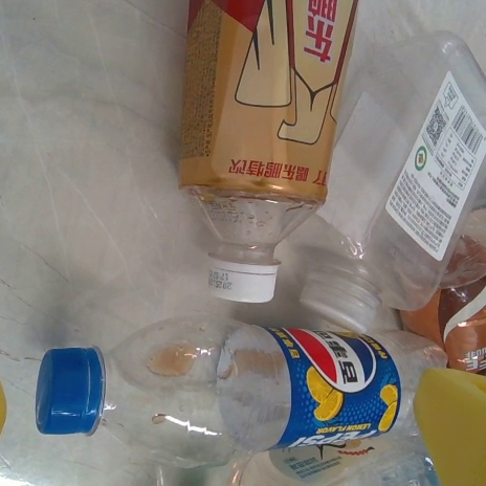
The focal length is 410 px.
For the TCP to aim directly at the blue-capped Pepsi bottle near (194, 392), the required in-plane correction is 5 millimetres left and 49 millimetres down.
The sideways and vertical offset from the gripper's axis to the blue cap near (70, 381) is 48 millimetres left and 36 millimetres down.
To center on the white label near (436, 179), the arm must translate right.
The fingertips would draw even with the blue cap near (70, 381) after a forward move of 38 millimetres.
